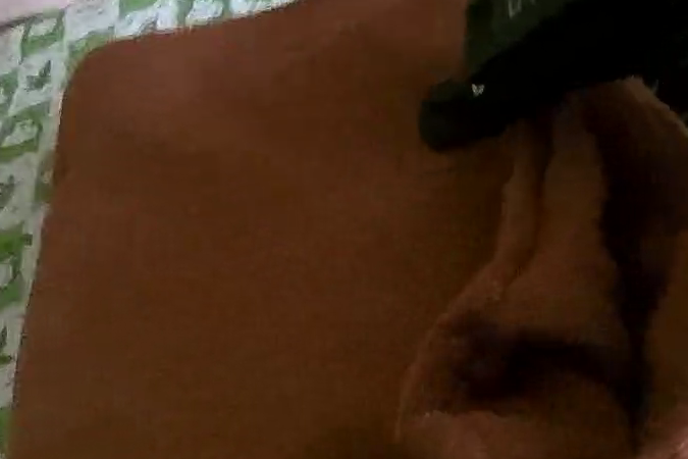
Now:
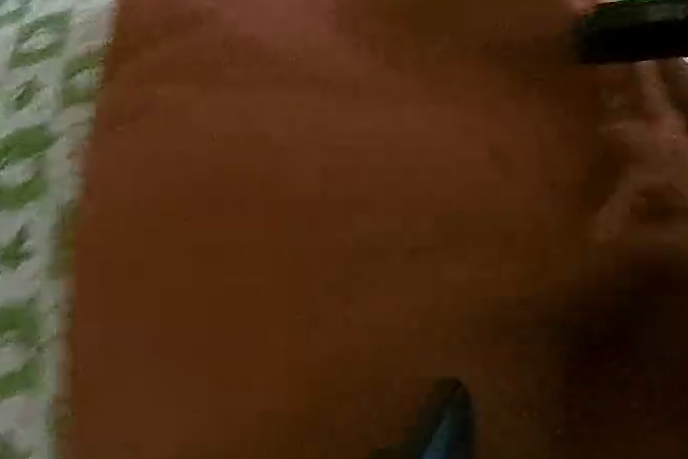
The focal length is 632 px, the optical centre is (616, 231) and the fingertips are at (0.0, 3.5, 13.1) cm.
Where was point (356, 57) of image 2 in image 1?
[296, 127]
